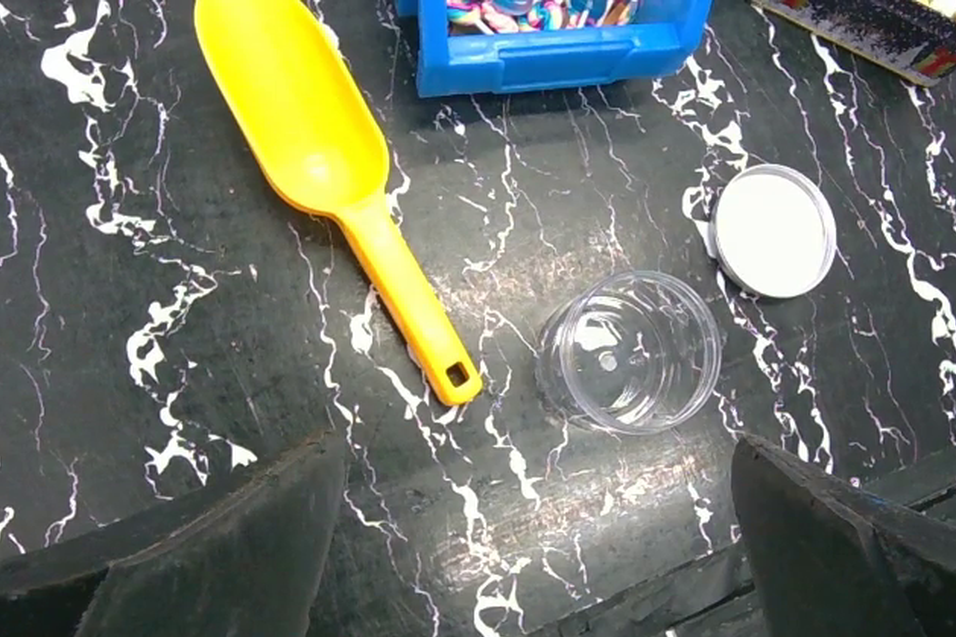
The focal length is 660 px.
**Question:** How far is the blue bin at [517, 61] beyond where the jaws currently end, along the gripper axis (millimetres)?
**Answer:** 254

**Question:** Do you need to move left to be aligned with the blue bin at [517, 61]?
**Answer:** yes

